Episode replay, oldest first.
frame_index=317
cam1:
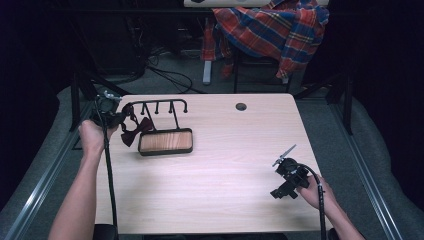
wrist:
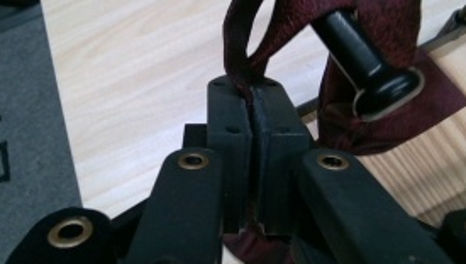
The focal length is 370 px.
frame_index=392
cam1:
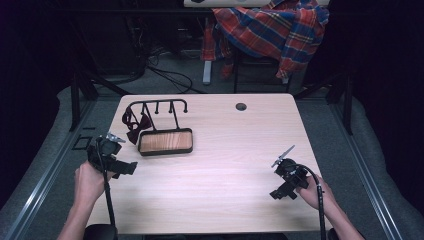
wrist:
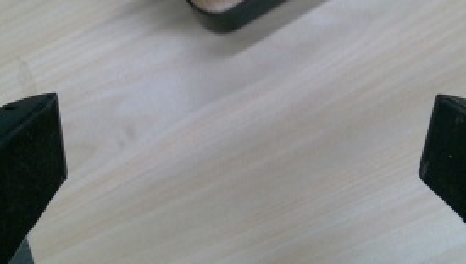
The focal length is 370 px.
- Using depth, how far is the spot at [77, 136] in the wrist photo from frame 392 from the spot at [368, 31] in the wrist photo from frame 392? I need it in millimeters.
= 187
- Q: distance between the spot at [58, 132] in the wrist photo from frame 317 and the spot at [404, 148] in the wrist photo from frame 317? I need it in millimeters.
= 961
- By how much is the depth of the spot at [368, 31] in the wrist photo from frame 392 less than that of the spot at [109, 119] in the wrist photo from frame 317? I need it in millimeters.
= 76
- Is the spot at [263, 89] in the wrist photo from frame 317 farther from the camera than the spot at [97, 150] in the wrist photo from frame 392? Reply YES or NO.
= NO
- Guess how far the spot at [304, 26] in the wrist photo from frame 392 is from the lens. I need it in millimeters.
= 218
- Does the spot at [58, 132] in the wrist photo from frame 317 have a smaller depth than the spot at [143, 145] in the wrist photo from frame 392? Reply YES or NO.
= NO
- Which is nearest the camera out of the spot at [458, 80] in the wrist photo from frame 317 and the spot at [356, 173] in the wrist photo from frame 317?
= spot at [356, 173] in the wrist photo from frame 317
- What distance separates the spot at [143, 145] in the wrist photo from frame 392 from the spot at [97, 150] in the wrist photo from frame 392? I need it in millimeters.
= 29
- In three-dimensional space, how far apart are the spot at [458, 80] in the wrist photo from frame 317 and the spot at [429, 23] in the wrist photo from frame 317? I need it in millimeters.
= 53
